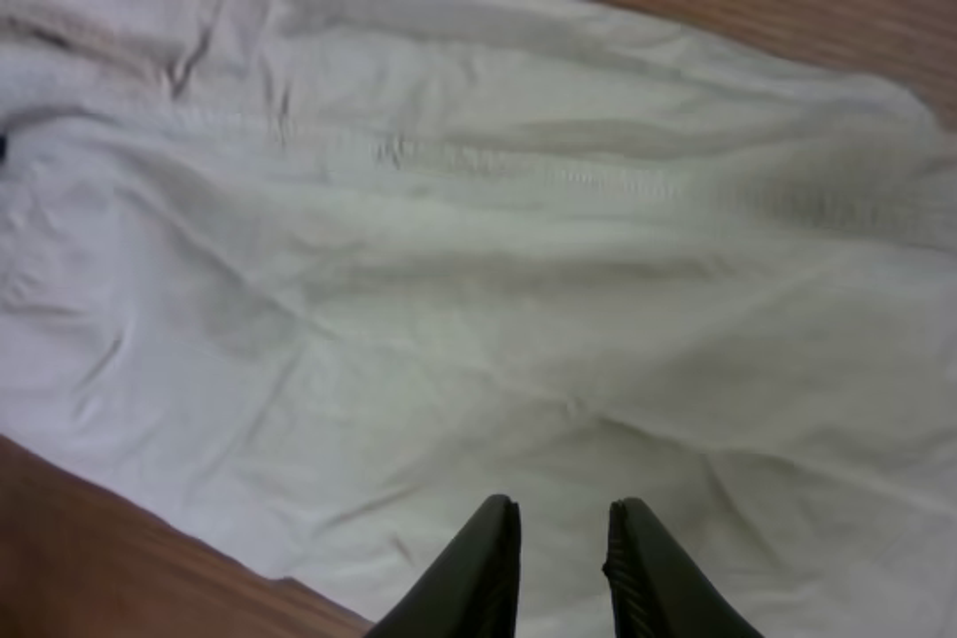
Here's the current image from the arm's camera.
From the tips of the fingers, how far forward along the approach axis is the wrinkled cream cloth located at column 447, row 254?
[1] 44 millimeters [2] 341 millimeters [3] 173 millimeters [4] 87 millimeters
[3]
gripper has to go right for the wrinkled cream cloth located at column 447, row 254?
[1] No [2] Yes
[1]
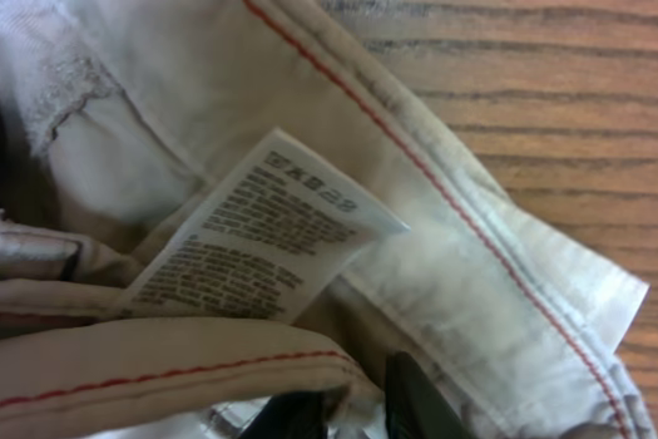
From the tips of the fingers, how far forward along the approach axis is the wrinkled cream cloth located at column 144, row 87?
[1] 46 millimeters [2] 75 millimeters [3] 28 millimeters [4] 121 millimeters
[3]
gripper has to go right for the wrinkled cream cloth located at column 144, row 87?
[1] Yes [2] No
[2]
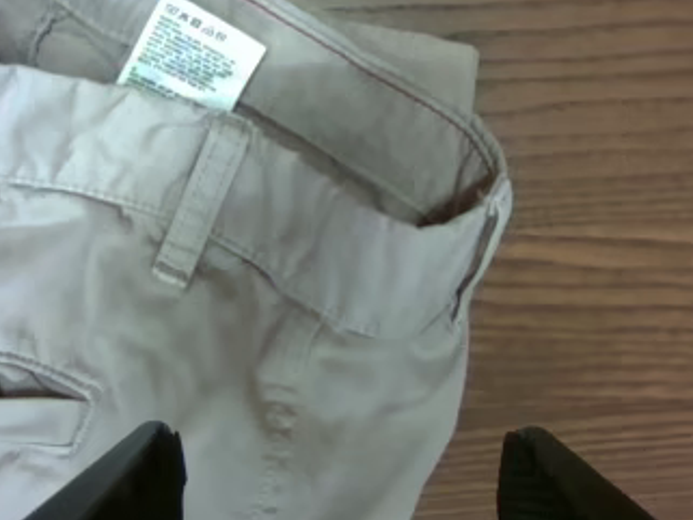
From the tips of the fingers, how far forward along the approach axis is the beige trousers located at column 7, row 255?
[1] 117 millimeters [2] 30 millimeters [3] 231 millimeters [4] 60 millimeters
[1]
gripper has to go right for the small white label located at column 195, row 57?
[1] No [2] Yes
[1]
